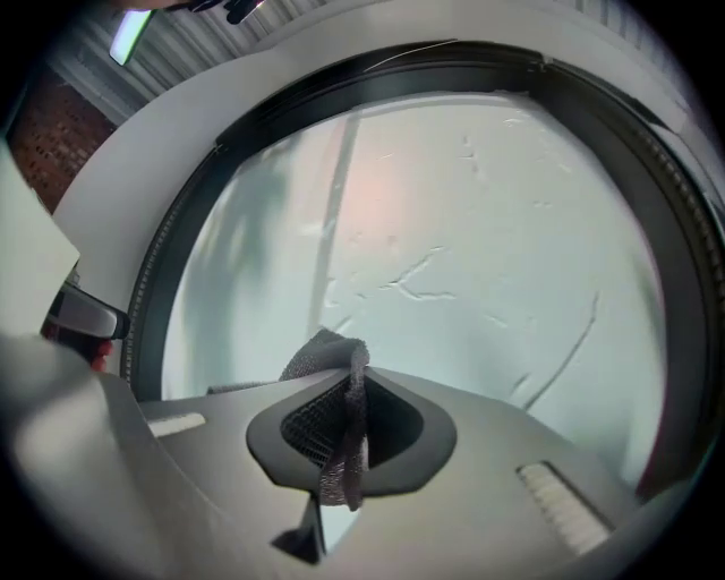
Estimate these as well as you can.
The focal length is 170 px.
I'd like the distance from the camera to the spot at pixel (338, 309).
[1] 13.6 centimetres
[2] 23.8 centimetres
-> [1] 13.6 centimetres
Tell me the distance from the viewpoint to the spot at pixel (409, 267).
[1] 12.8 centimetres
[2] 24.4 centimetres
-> [1] 12.8 centimetres
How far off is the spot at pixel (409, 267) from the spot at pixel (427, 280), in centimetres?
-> 1.7 centimetres
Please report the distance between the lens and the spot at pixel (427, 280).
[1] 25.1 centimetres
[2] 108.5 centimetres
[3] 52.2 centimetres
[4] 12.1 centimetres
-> [4] 12.1 centimetres
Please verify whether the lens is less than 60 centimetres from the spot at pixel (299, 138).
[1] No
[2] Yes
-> [2] Yes
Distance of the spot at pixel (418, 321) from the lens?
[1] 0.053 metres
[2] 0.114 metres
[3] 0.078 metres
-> [2] 0.114 metres
